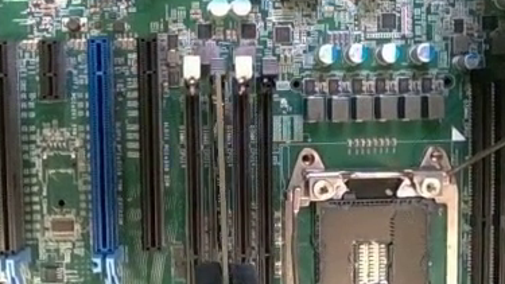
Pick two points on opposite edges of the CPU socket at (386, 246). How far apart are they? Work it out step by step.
Physical span ≈ 7.8 cm
Edge pixels: (284, 248), (458, 246)
Span in pixels = sqrt((458 - 284)^2 + (248 - 246)^2) = 174 px
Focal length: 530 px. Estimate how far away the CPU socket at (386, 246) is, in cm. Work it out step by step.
Distance = focal length * physical span / span in pixels = 530 * 7.8 / 174 = 23.8 cm
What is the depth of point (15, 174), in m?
0.228
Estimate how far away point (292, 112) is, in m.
0.231
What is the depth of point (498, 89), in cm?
22.6
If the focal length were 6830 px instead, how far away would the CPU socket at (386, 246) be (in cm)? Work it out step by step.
Distance = focal length * physical span / span in pixels = 6830 * 7.8 / 174 = 306.2 cm
